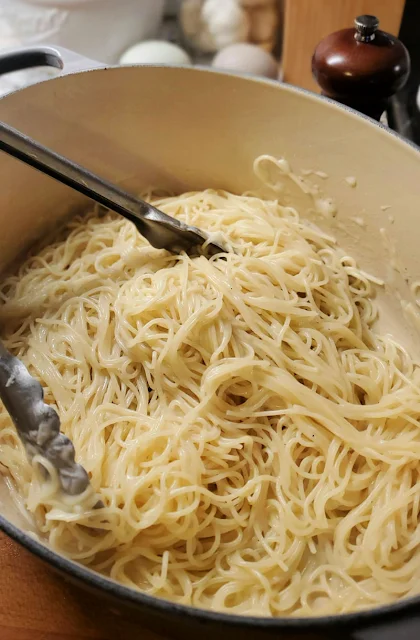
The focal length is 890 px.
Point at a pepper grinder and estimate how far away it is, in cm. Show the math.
Pixel: (361, 66)
Edges: (314, 52), (406, 80)
Apparent size = √((406 - 314)² + (80 - 52)²) = 96 px
Physical size ≈ 6.0 cm
Distance from the camera = focal length × physical size / apparent size = 890 × 6.0 / 96 = 55.6 cm
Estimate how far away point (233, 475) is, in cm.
48.9
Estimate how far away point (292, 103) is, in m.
0.56
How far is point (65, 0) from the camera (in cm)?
68.8
